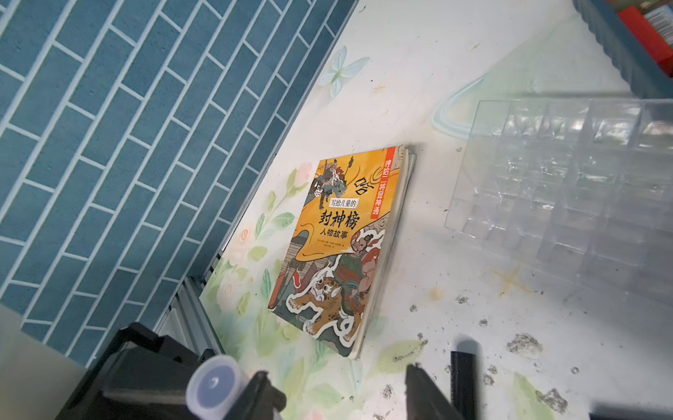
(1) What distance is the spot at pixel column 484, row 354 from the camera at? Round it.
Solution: 23 cm
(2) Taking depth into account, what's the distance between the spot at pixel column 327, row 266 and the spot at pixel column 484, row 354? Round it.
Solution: 19 cm
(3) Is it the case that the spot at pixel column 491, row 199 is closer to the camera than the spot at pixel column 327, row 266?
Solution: Yes
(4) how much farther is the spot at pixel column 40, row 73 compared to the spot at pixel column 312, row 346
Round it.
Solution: 5 cm
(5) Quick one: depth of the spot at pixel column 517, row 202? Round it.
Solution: 26 cm
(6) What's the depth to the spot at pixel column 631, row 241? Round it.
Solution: 21 cm
